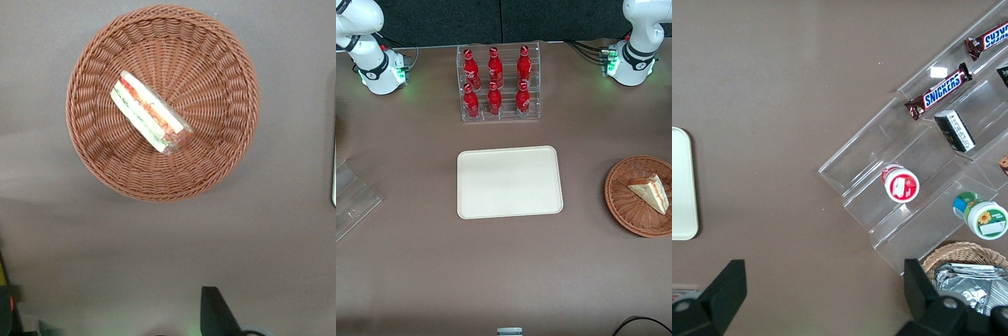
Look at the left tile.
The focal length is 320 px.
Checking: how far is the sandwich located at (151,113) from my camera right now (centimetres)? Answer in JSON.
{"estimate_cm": 45.3}

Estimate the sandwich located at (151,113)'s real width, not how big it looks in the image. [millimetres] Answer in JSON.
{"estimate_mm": 52}

